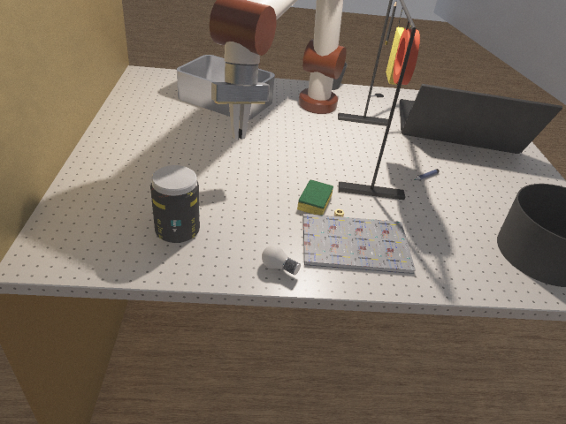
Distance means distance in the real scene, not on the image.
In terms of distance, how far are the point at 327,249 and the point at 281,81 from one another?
0.845 metres

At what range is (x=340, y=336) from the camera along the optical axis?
1.740 meters

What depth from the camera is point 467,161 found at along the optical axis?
4.196ft

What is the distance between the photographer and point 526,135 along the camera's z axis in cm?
125.9

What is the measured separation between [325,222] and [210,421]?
0.836 meters

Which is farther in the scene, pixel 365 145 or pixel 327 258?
pixel 365 145

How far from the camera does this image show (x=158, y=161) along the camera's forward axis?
1.134m

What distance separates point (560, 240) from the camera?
0.862m

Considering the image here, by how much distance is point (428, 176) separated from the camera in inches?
46.71

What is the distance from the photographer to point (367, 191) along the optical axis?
1098mm

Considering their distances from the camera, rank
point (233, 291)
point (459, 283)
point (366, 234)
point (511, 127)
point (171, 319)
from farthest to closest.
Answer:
point (171, 319) → point (511, 127) → point (366, 234) → point (459, 283) → point (233, 291)

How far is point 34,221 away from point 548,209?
1.102m

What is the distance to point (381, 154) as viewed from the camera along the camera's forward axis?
104.3 cm

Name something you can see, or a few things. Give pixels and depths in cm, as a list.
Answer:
- laptop [474, 118]: 123.8 cm
- sponge [315, 197]: 103.0 cm
- book [355, 244]: 94.8 cm
- jar [175, 203]: 84.7 cm

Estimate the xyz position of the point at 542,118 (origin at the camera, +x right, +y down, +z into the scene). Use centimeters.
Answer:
(66.7, -24.0, 118.6)

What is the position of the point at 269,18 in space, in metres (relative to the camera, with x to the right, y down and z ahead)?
(-0.027, -0.378, 0.903)

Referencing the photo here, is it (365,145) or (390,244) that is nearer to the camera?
(390,244)

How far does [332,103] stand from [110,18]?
70.0 centimetres
